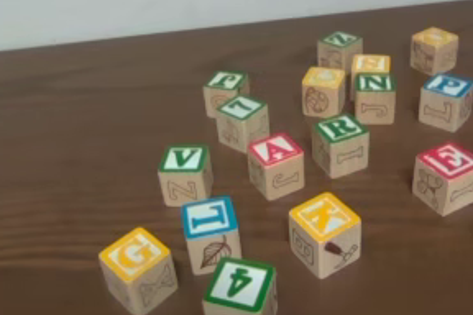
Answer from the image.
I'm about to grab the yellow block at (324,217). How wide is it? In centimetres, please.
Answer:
3
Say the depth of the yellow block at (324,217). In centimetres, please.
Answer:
30
